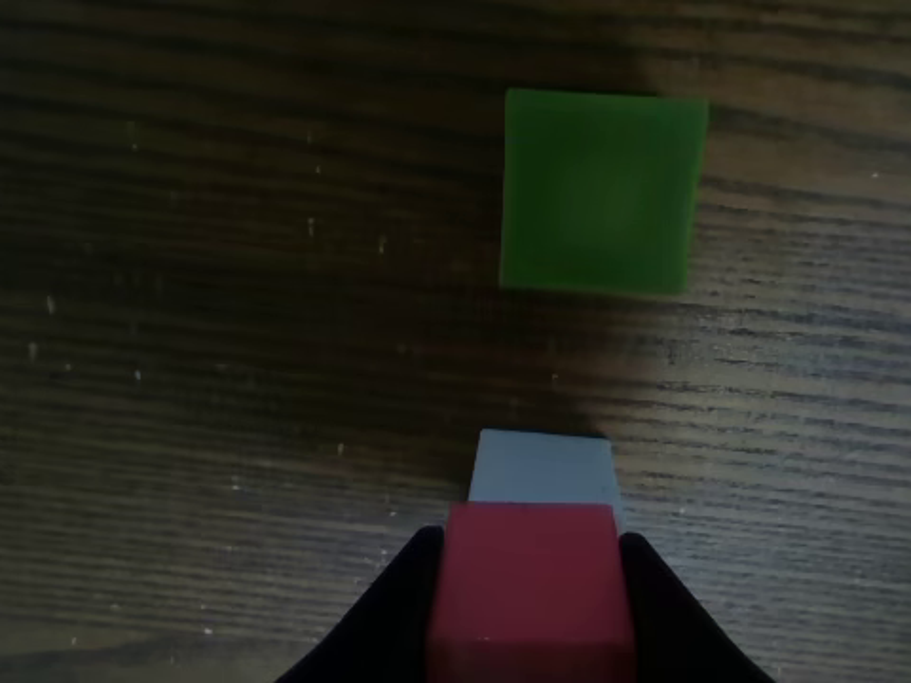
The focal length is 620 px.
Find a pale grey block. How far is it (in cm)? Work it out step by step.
Pixel: (538, 467)
Opposite edges: (477, 456), (617, 486)
Apparent span = sqrt((617 - 477)**2 + (486 - 456)**2) = 143 px
True span ~ 2.6 cm
Depth = focal length * true span / apparent span = 620 * 2.6 / 143 = 11.3 cm
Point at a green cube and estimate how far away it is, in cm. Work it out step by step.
Pixel: (604, 150)
Opposite edges: (596, 290), (607, 95)
Apparent span = sqrt((607 - 596)**2 + (290 - 95)**2) = 195 px
True span ~ 2.6 cm
Depth = focal length * true span / apparent span = 620 * 2.6 / 195 = 8.3 cm
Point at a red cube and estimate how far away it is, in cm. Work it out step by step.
Pixel: (528, 619)
Opposite edges: (437, 592), (625, 592)
Apparent span = 625 - 437 = 188 px
True span ~ 2.4 cm
Depth = focal length * true span / apparent span = 620 * 2.4 / 188 = 7.9 cm
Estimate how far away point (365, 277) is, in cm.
11.3
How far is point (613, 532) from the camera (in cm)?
8.9
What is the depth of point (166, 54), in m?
0.101
